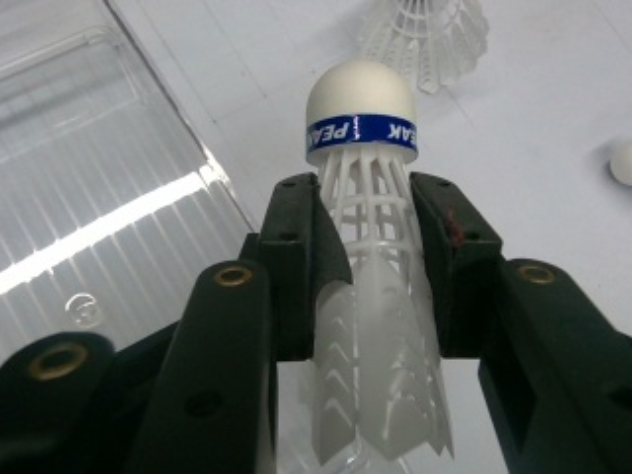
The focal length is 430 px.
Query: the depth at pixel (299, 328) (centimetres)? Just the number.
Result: 9
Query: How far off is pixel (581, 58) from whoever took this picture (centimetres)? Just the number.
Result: 25
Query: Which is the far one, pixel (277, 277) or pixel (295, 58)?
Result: pixel (295, 58)
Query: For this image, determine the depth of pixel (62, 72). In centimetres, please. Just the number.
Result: 22
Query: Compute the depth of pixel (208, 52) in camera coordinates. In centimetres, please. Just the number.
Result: 23
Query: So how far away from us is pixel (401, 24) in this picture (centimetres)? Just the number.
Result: 24
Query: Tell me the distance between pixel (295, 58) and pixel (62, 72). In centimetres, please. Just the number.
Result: 12
